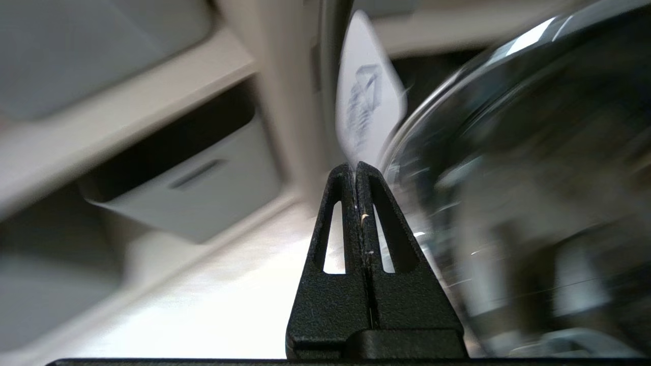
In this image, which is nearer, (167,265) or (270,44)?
(270,44)

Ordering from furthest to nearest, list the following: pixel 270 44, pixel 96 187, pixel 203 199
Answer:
pixel 203 199
pixel 96 187
pixel 270 44

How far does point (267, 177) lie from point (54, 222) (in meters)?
0.374

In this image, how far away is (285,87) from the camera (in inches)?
13.79

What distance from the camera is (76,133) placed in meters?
0.344

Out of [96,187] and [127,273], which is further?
[127,273]

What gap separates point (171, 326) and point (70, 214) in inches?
11.71

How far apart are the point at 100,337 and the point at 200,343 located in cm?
20.8

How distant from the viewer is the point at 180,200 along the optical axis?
518 mm

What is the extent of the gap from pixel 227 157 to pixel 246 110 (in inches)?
3.07

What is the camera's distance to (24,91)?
12.34 inches

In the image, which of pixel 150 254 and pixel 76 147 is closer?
pixel 76 147

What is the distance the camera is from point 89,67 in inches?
12.86

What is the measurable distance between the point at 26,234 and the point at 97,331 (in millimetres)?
302

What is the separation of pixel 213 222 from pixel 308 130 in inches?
12.95

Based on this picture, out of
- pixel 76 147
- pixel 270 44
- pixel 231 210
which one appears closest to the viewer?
pixel 270 44

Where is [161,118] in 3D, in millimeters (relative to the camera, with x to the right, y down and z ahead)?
(-183, -73, 366)

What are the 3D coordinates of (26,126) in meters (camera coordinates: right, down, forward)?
(-0.317, -0.061, 0.347)

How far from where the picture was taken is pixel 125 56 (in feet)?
1.110

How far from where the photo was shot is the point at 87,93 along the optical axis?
35.1cm

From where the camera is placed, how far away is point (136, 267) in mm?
693

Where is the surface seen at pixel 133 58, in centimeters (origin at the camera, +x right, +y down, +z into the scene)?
(-20.3, -13.2, 34.6)

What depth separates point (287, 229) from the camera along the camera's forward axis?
0.771 m
